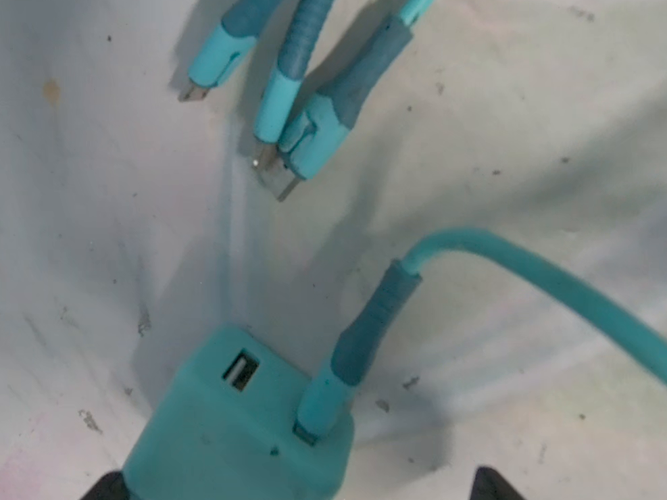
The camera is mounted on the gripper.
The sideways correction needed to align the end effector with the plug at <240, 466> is 1.0 centimeters left.
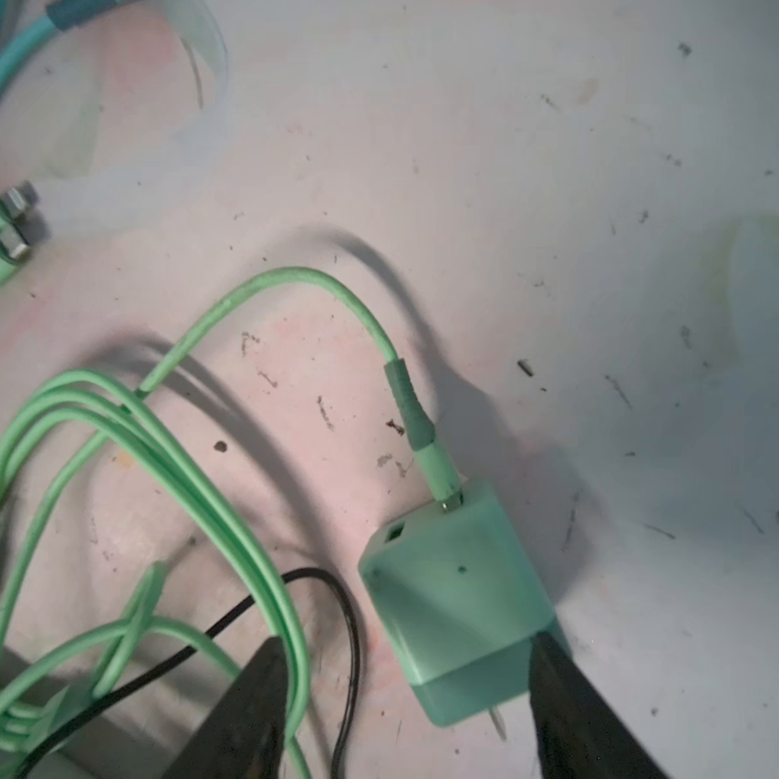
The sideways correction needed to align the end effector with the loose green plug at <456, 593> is 1.4 centimeters right.
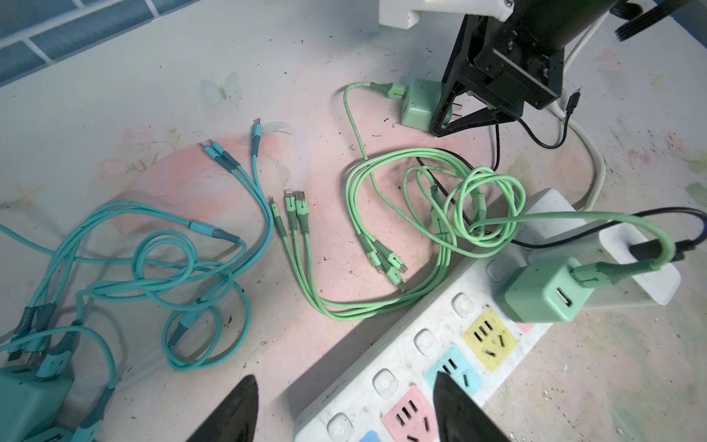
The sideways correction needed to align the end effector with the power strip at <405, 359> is 4.8 centimeters right.
